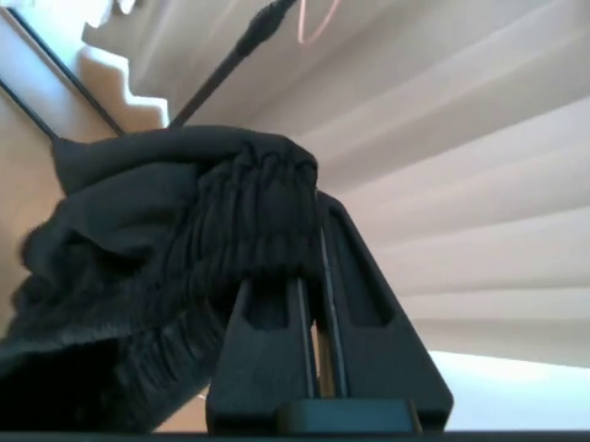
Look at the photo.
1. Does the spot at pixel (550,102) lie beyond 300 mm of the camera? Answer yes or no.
Yes
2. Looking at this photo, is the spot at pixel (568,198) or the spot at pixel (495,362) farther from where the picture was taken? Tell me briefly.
The spot at pixel (495,362).
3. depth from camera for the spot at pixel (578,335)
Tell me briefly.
About 919 mm from the camera.
